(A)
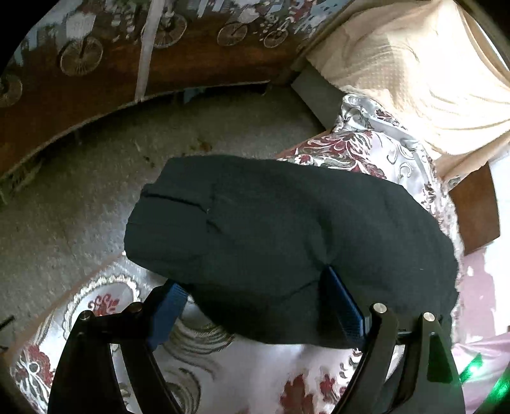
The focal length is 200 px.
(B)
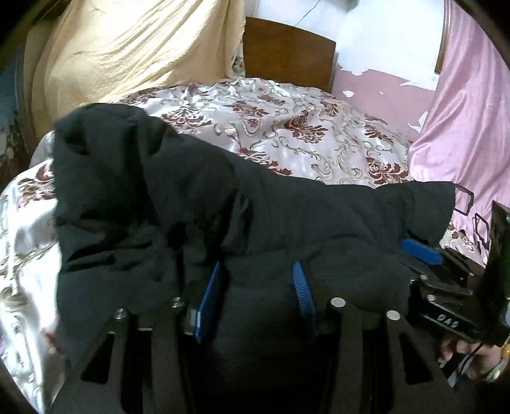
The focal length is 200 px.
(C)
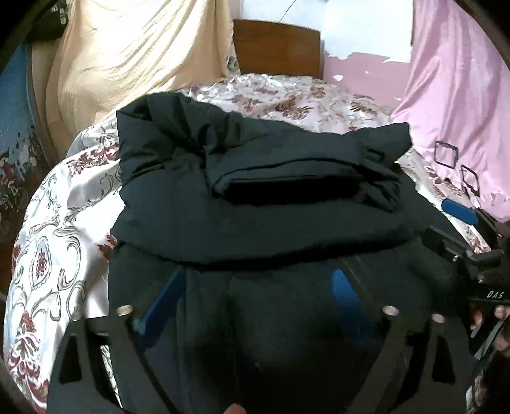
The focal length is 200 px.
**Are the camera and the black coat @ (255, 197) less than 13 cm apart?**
Nope

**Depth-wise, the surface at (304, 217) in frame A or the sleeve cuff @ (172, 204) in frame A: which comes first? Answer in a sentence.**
It's the sleeve cuff @ (172, 204) in frame A.

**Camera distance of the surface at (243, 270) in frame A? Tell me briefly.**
Close to 10.5 cm.

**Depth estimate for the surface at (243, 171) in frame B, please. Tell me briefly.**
About 14.2 cm from the camera.

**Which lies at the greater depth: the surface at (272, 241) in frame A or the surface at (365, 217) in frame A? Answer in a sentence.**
The surface at (365, 217) in frame A is deeper.

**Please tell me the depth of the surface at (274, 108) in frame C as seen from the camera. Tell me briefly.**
About 57.4 cm.

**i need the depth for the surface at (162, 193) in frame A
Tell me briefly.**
About 11.3 cm.

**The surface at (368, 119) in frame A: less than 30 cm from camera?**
Nope

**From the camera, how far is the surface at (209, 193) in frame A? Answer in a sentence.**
The camera is 12.3 cm from the surface at (209, 193) in frame A.

